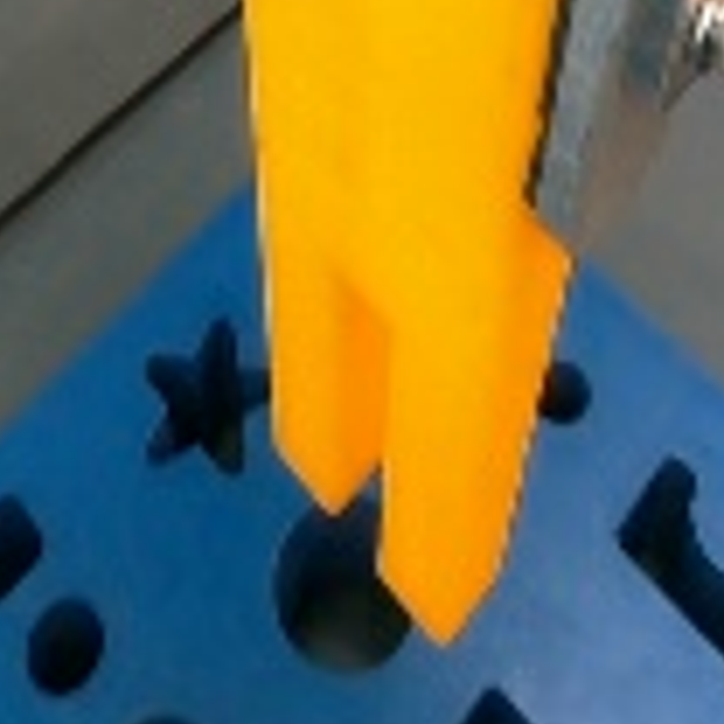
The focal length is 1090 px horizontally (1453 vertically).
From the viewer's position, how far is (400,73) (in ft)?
0.47

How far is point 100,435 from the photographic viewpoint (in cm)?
34.7

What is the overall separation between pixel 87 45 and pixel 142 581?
0.20 m

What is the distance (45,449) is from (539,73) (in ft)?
0.83

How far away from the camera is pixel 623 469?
33.7 centimetres

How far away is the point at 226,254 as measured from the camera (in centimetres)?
37.5

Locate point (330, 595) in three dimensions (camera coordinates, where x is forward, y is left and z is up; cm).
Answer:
(37.2, 1.1, -5.8)

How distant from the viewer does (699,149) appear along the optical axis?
1.488 ft

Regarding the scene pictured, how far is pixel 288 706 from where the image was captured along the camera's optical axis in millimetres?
309

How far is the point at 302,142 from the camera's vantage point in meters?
0.17

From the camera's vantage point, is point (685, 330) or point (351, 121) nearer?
point (351, 121)

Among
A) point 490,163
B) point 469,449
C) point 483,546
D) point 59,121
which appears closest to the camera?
point 490,163

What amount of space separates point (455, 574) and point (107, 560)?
143mm

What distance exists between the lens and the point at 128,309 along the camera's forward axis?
0.37 m

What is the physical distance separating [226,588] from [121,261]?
0.15 m

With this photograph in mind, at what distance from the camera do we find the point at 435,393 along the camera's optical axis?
0.601 ft

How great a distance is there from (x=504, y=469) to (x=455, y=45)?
8.3cm

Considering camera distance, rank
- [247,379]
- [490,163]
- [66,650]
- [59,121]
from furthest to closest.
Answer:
[59,121]
[247,379]
[66,650]
[490,163]

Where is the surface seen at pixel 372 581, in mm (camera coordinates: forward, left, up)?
(369, -3, -54)

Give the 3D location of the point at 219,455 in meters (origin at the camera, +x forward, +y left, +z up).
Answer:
(0.391, 0.051, -0.024)

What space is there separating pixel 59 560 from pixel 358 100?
210 millimetres

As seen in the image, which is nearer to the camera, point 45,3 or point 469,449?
point 469,449

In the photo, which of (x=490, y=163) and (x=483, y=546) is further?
(x=483, y=546)
